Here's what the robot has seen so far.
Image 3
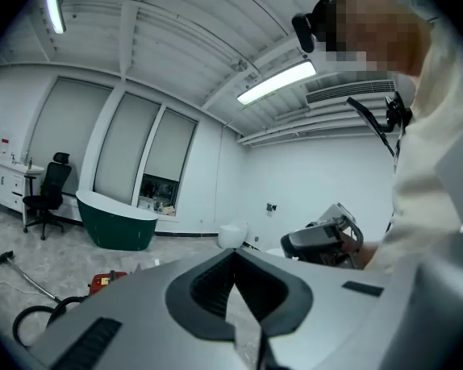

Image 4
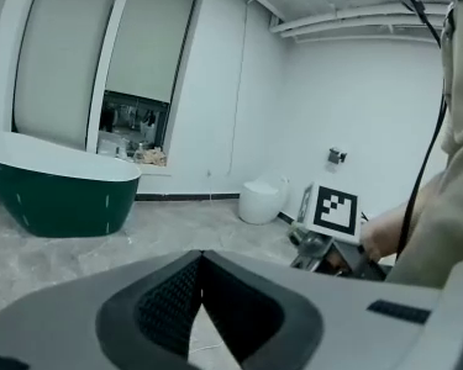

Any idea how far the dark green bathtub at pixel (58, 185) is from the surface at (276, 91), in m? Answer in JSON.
{"estimate_m": 2.77}

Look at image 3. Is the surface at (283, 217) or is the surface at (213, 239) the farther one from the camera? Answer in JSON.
{"estimate": "surface at (213, 239)"}

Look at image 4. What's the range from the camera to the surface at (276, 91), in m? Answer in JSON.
{"estimate_m": 2.53}

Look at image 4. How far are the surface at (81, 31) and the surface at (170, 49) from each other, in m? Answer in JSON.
{"estimate_m": 0.92}

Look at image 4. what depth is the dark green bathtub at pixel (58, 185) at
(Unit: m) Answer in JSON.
{"estimate_m": 0.85}

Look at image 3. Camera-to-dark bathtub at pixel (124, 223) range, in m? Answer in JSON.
{"estimate_m": 1.23}

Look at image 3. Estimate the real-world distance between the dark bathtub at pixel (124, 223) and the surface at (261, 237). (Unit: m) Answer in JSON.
{"estimate_m": 2.37}

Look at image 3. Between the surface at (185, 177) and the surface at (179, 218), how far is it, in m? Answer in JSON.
{"estimate_m": 0.86}

